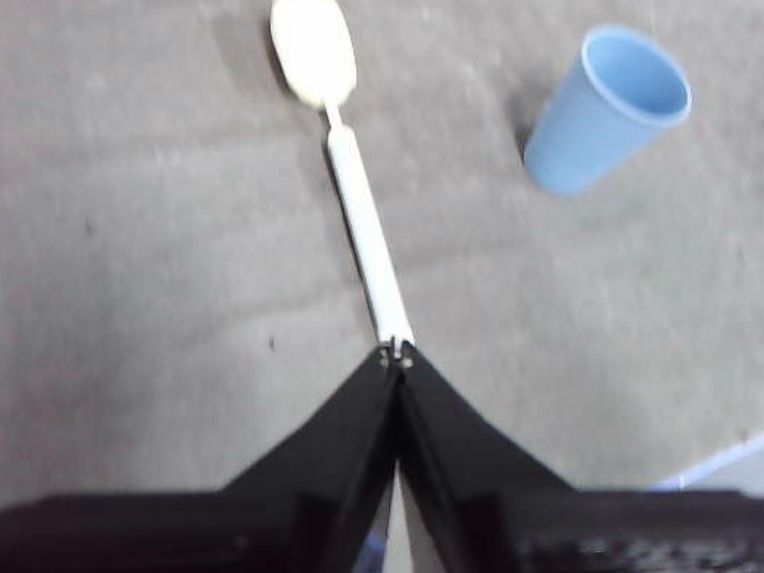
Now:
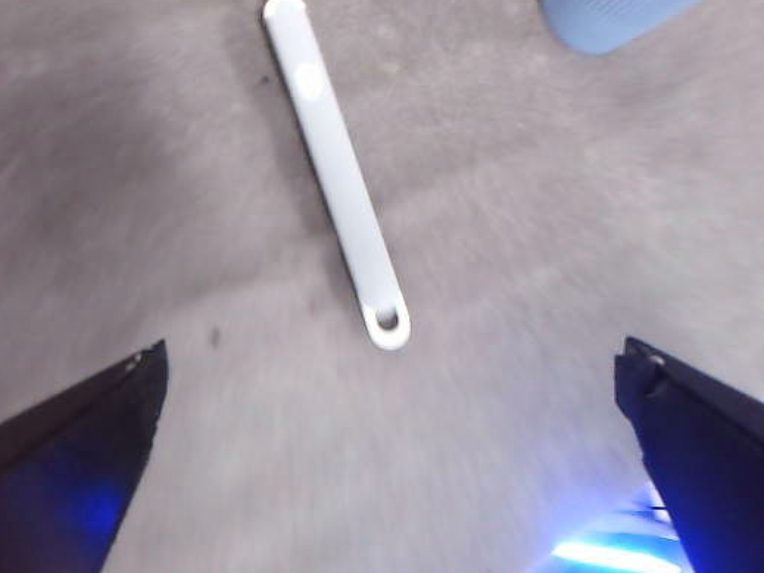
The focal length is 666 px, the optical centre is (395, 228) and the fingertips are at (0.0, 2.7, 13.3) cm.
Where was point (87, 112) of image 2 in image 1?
[202, 190]
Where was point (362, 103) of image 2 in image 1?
[390, 207]
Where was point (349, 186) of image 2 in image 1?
[377, 254]
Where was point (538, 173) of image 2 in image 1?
[516, 268]
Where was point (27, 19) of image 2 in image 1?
[170, 132]
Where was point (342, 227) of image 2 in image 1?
[369, 280]
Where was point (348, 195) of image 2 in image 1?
[375, 259]
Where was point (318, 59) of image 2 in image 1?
[362, 170]
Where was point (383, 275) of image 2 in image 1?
[396, 315]
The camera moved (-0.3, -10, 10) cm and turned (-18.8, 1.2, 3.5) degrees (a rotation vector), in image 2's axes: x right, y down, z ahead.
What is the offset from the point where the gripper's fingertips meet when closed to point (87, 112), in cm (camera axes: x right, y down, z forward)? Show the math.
Same point in image 1: (202, 190)
Lens distortion: small
With the camera's turn undone = (202, 190) rotated by (18.8, -1.2, -3.5) degrees = (163, -29)
Shift in y = -29 - 112 = -141 px
Pixels from centre = -29 - 228 = -257 px
Depth = (focal length * move down - pixels from centre * move ahead) / shift = (666 * (-10) - (-257) * 10) / (-141) = (-6660 - (-2570)) / (-141) = -4090 / (-141) = 29.0 cm
Right of the camera = (x - centre x) * depth / focal length = (87 - 395) * 29.0 / 666 = -13.4 cm
Down from the camera = (y - centre y) * depth / focal length = (112 - 228) * 29.0 / 666 = -5.1 cm
Offset = (right, down, depth) - fingertips = (-13.4, -5.1, 29.0) - (0.0, 2.7, 13.3) = (-13.4, -7.8, 15.7) cm
Would closing now pinch that exact spot? no
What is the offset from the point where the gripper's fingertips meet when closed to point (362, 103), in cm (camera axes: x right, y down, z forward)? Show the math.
Same point in image 1: (390, 207)
Lens distortion: small
With the camera's turn undone = (390, 207) rotated by (18.8, -1.2, -3.5) degrees = (367, -22)
Shift in y = -22 - 103 = -125 px
Pixels from centre = -22 - 228 = -250 px
Depth = (focal length * move down - pixels from centre * move ahead) / shift = (666 * (-10) - (-250) * 10) / (-125) = (-6660 - (-2500)) / (-125) = -4160 / (-125) = 33.3 cm
Right of the camera = (x - centre x) * depth / focal length = (362 - 395) * 33.3 / 666 = -1.6 cm
Down from the camera = (y - centre y) * depth / focal length = (103 - 228) * 33.3 / 666 = -6.2 cm
Offset = (right, down, depth) - fingertips = (-1.6, -6.2, 33.3) - (0.0, 2.7, 13.3) = (-1.6, -8.9, 20.0) cm
Would closing now pinch that exact spot? no
